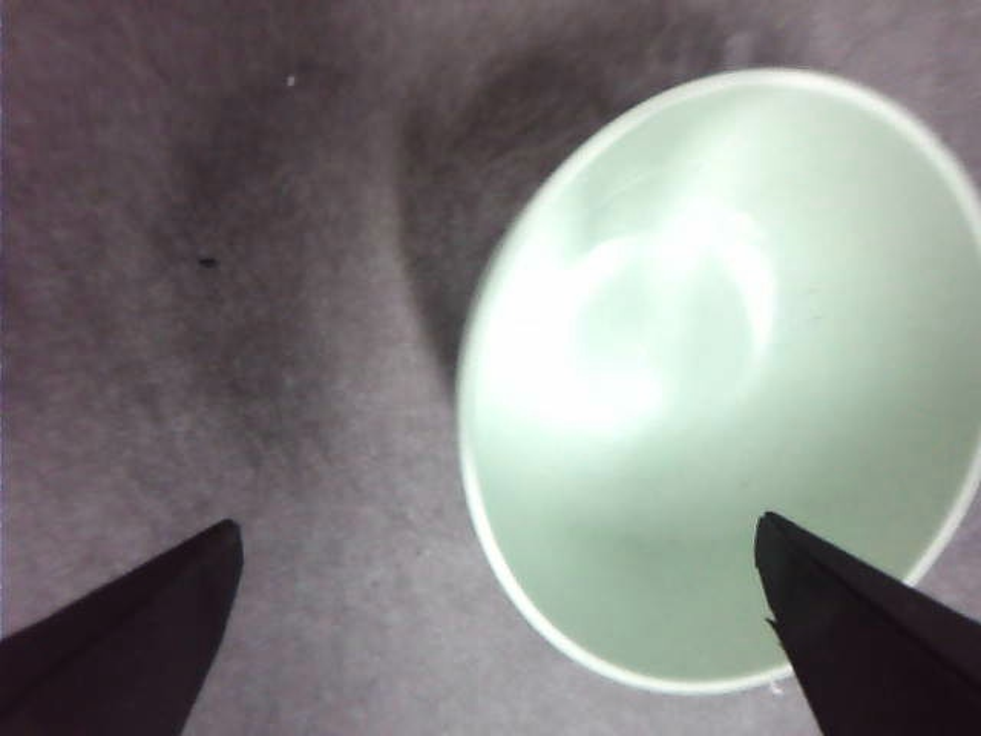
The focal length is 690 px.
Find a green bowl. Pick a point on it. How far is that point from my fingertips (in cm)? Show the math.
Where the fingertips would meet: pixel (507, 535), depth: about 12.3 cm
Green bowl: pixel (724, 328), depth: about 20.3 cm
Ahead = object depth - fingertip depth = 20.3 - 12.3 = 8.0 cm
Right of the fingertips: about 6.4 cm
Down from the fingertips: about -4.1 cm
Straight-line distance = sqrt(ahead^2 + right^2 + down^2) = sqrt(8.0^2 + 6.4^2 + (-4.1)^2) = 11.0 cm
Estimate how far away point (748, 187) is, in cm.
18.0
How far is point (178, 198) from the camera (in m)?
0.160
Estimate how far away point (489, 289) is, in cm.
12.8
